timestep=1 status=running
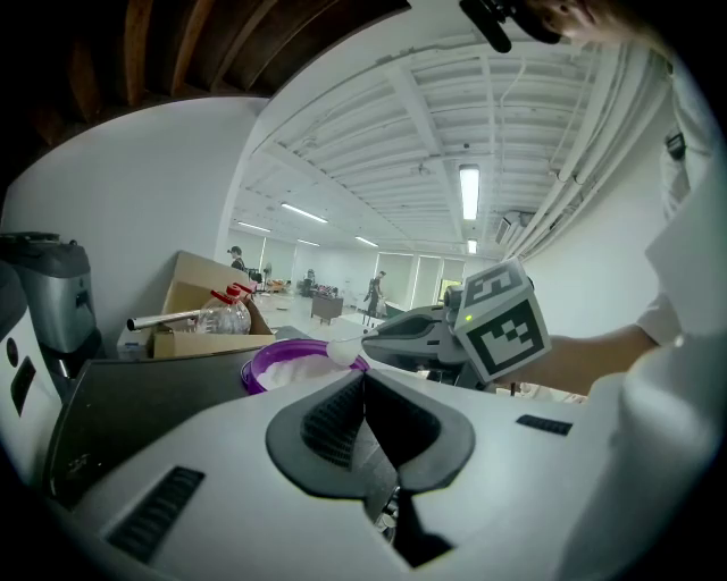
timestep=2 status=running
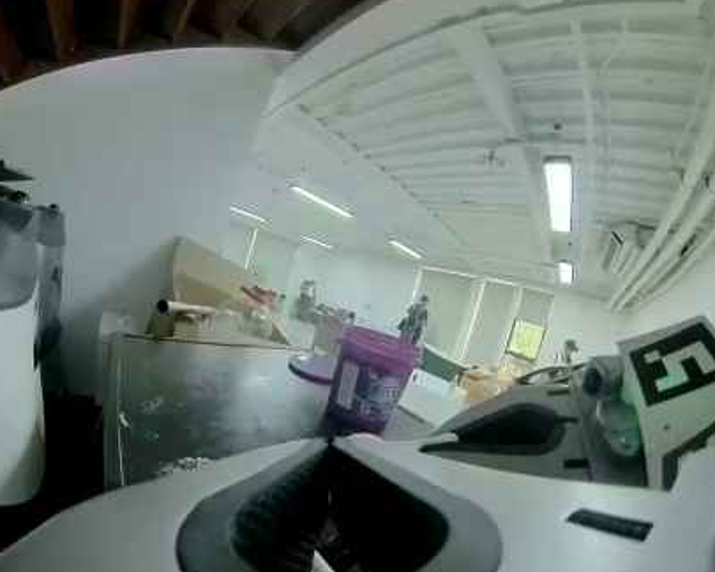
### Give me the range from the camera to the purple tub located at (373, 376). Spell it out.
forty-five centimetres

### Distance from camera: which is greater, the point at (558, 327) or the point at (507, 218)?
the point at (558, 327)

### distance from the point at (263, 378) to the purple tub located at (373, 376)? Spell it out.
twenty-five centimetres

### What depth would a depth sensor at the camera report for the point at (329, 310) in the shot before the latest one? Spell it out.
four hundred thirty-two centimetres

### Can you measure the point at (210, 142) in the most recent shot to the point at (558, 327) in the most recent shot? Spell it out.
five hundred fifty centimetres

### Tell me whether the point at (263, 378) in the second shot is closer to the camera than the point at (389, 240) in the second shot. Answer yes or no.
yes

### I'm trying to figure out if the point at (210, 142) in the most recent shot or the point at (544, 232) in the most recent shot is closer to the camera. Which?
the point at (210, 142) in the most recent shot

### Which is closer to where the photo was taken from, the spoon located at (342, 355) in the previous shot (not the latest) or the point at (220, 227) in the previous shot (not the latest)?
the spoon located at (342, 355) in the previous shot (not the latest)

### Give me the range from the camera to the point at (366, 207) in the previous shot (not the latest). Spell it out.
three hundred twenty-four centimetres

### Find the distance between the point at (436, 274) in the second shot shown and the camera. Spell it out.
five hundred ten centimetres

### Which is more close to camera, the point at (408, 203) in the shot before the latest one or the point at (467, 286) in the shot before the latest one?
the point at (467, 286) in the shot before the latest one

